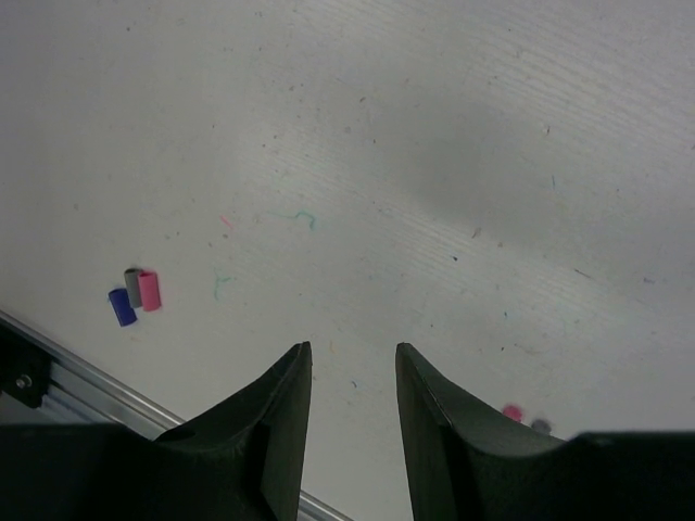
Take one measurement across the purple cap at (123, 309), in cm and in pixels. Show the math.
Actual span ≈ 3.1 cm
Endpoints: (114, 289), (130, 323)
Apparent span = √((130 - 114)² + (323 - 289)²) = 38 px
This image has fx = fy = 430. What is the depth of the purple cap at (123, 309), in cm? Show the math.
Depth = focal length · actual span / apparent span = 430 · 3.1 / 38 = 35.1 cm
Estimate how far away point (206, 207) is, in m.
0.30
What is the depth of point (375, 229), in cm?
26.9
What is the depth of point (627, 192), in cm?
22.1
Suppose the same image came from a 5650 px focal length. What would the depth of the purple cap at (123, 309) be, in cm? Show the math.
Depth = focal length · actual span / apparent span = 5650 · 3.1 / 38 = 460.9 cm
